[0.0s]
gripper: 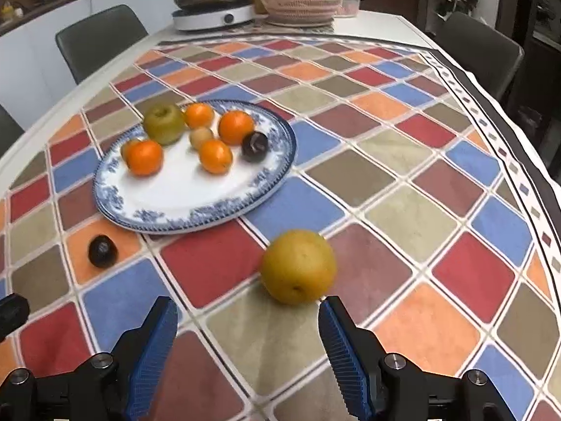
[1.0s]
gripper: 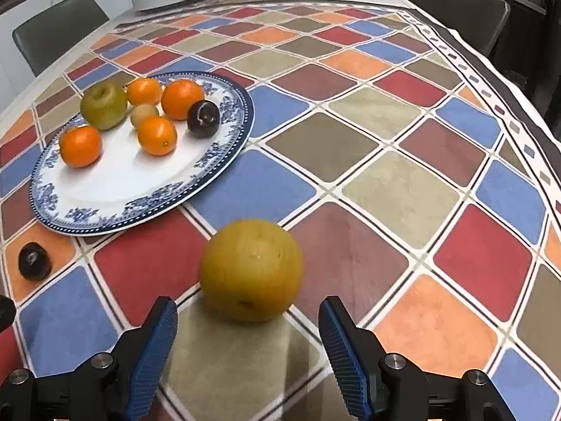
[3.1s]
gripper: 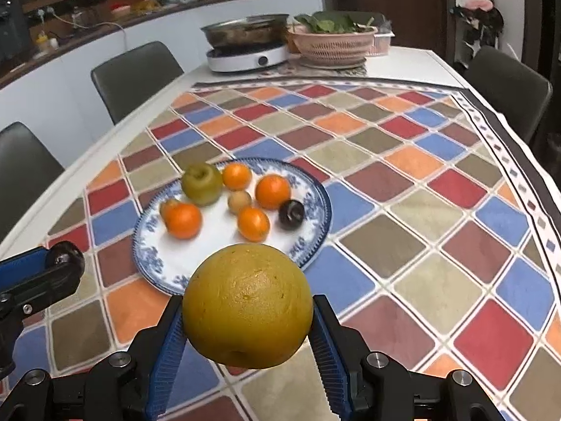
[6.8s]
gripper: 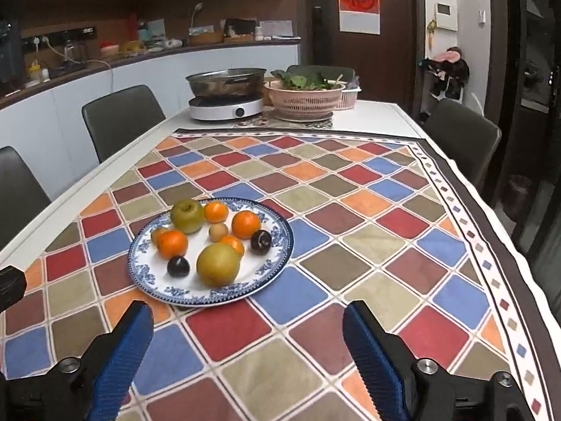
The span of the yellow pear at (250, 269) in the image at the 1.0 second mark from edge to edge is 4.5cm.
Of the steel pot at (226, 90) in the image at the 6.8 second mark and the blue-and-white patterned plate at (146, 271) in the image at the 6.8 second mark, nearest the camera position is the blue-and-white patterned plate.
